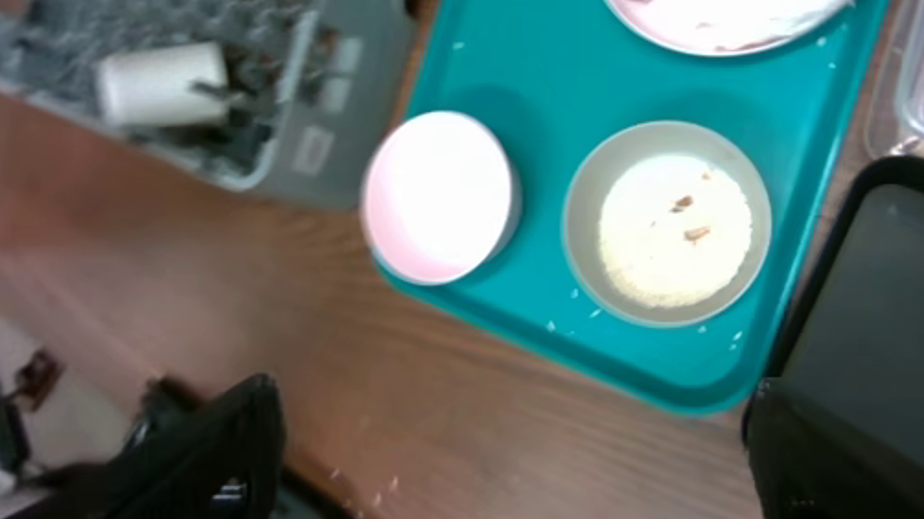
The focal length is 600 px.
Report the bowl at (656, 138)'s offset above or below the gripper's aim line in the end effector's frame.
Down: 5.5 cm.
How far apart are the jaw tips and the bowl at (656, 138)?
About 30.3 cm.
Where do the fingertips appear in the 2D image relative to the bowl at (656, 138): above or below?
Below.
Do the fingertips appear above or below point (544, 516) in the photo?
Above.
